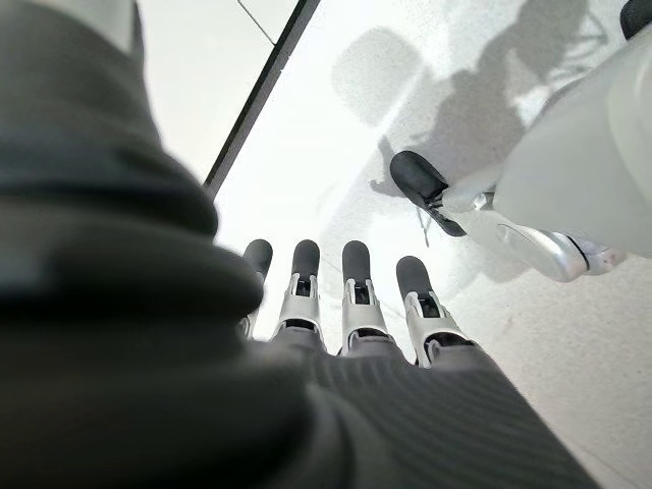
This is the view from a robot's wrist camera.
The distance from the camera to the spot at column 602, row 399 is 52.2cm.
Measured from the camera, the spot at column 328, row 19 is 56.6cm away.
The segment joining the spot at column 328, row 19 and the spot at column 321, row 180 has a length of 29.4cm.
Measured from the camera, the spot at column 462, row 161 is 52.8cm away.
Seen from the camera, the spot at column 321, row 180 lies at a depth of 60.3cm.
